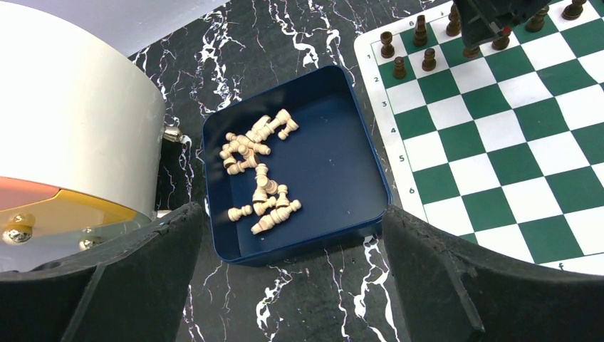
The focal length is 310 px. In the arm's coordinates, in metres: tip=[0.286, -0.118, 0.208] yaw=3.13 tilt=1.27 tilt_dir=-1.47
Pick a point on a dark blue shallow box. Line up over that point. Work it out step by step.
Dark blue shallow box: pixel (323, 162)
Where the gripper would land: (354, 255)
Gap right in the picture ≈ -0.029 m
Gap up in the picture ≈ 0.108 m
Picture right, in the arm's axes = (cos(yaw), sin(yaw)) = (cos(3.13), sin(3.13)) = (-1.000, 0.012)
Picture up, in the arm's axes = (-sin(yaw), cos(yaw)) = (-0.012, -1.000)
Move = gap right × picture right + gap up × picture up = -0.029 × (-1.000, 0.012) + 0.108 × (-0.012, -1.000) = (0.028, -0.108) m
New position = tip + move = (0.286, -0.118) + (0.028, -0.108) = (0.314, -0.226) m
Length of the move = √(0.028² + (-0.108)²) = 0.112 m
Already lined up (within 0.02 m)? 0.112 ≥ 0.02, so no
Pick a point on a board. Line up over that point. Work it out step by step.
Board: pixel (489, 121)
Where the gripper would land: (354, 255)
Gap right in the picture ≈ 0.151 m
Gap up in the picture ≈ 0.128 m
Picture right, in the arm's axes = (cos(yaw), sin(yaw)) = (cos(3.13), sin(3.13)) = (-1.000, 0.012)
Picture up, in the arm's axes = (-sin(yaw), cos(yaw)) = (-0.012, -1.000)
Move = gap right × picture right + gap up × picture up = 0.151 × (-1.000, 0.012) + 0.128 × (-0.012, -1.000) = (-0.153, -0.126) m
New position = tip + move = (0.286, -0.118) + (-0.153, -0.126) = (0.133, -0.244) m
Length of the move = √((-0.153)² + (-0.126)²) = 0.198 m
Already lined up (within 0.02 m)? 0.198 ≥ 0.02, so no
